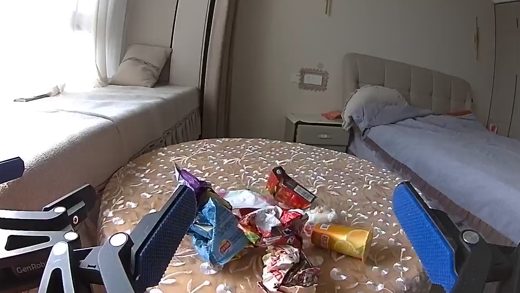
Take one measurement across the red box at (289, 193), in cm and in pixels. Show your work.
Real span ≈ 8.9 cm
Opposite edges: (269, 175), (307, 208)
Apparent span = sqrt((307 - 269)^2 + (208 - 175)^2) = 50 px
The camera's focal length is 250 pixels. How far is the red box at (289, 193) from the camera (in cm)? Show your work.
Depth = focal length * real span / apparent span = 250 * 8.9 / 50 = 44.5 cm
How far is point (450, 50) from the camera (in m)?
2.435
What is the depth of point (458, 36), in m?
2.428
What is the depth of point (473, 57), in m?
2.534
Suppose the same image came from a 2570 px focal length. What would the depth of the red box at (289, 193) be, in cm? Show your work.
Depth = focal length * real span / apparent span = 2570 * 8.9 / 50 = 457.5 cm
